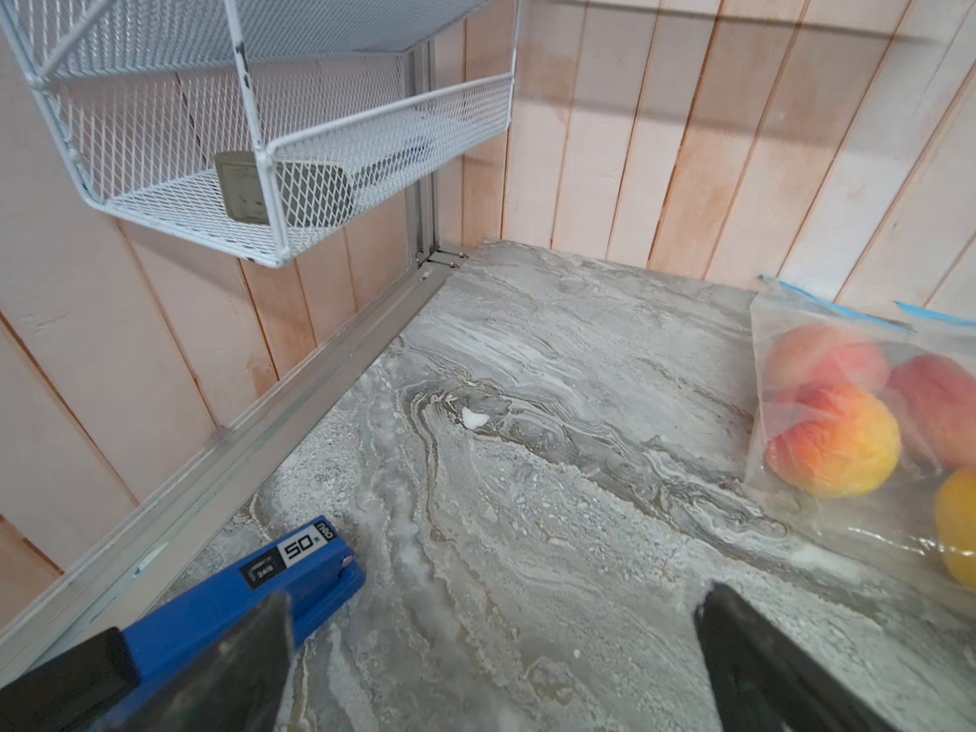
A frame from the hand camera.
Counting only the direction the gripper points, the bag @ <925, 463> is ahead of the jaw tips by 125 mm.
Relative to the jaws, the side-to-side position of the bag @ <925, 463> is 242 mm to the right.
